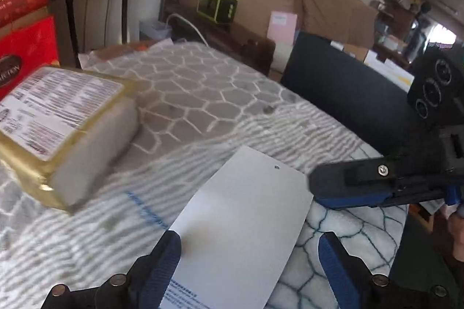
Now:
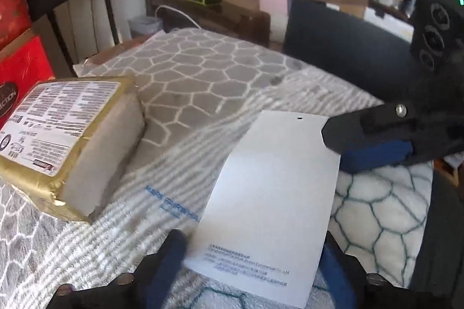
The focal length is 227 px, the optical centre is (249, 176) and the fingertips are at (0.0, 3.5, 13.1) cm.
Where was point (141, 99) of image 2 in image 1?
[139, 104]
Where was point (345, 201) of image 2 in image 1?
[316, 233]
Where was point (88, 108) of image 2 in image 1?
[88, 103]
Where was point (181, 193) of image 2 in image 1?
[161, 201]
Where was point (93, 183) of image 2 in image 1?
[81, 176]
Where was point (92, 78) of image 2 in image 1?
[96, 73]
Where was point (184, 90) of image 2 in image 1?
[180, 103]
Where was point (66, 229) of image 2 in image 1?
[45, 214]
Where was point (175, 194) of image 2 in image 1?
[156, 202]
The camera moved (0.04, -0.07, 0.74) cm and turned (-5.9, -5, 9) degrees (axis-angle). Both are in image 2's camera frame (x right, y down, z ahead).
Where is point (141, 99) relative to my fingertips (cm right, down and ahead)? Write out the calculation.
Match in image 1: (139, 104)
Lens distortion: too large to triangulate
Depth by eye: about 19.1 cm
Right of the camera: about -10.4 cm
Down from the camera: about -7.4 cm
From the fingertips = (right, down, depth) - fingertips = (-10.4, -7.4, 19.1) - (0.0, 3.5, 13.1) = (-10.4, -10.9, 6.0) cm
Would closing now pinch that exact spot? no
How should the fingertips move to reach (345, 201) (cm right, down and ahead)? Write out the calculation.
Match in image 1: (316, 233)
Lens distortion: small
Without the rotation = (316, 233) rotated by (5.9, 5, -9) degrees = (343, 197)
Disparity in y = 197 - 201 = -4 px, too small to triangulate
Depth by eye: about 13.7 cm
Right of the camera: about 6.2 cm
Down from the camera: about 1.6 cm
From the fingertips = (right, down, depth) - fingertips = (6.2, 1.6, 13.7) - (0.0, 3.5, 13.1) = (6.2, -1.9, 0.6) cm
Would closing now pinch that exact spot? no
